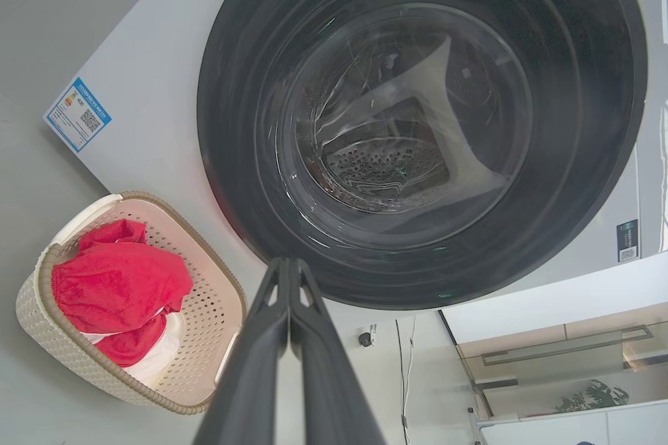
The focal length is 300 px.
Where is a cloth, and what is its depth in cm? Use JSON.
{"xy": [124, 283], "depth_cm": 36.1}
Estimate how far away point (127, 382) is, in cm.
30.8
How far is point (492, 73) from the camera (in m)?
0.315
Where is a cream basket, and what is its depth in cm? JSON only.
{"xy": [214, 303], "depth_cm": 51.1}
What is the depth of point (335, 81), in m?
0.348
